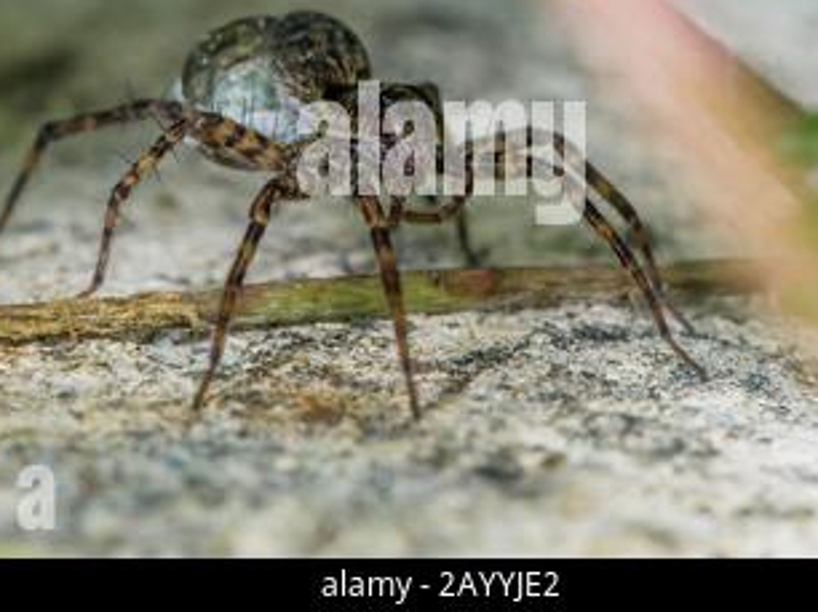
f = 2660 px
The spider at pixel (263, 134) lies at roughly 73 millimetres from the camera.
